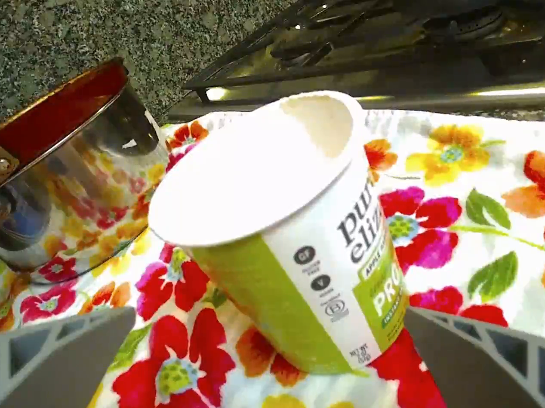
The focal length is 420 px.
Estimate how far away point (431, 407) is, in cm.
14.4
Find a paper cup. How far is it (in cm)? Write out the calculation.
Position in the image: (308, 297)
Edge pixels: (235, 304), (368, 167)
Span in pixels = sqrt((368 - 235)^2 + (304 - 167)^2) = 191 px
Real span ≈ 6.6 cm
Distance = focal length * real span / span in pixels = 420 * 6.6 / 191 = 14.5 cm
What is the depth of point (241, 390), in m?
0.186
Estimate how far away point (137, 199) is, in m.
0.347
